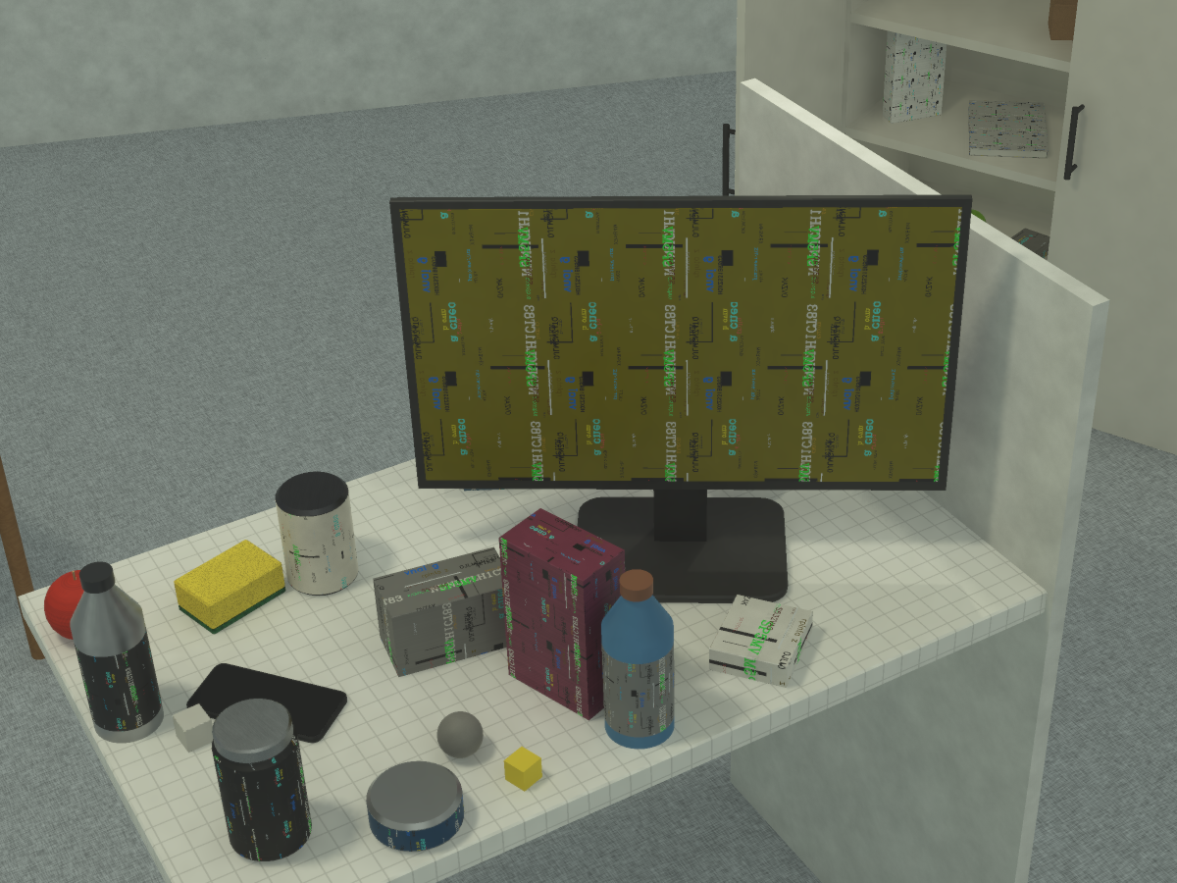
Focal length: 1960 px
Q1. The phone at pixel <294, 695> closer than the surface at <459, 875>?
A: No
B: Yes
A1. B

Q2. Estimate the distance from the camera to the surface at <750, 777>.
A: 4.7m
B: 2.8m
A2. B

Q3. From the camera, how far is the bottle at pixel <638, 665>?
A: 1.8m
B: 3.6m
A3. A

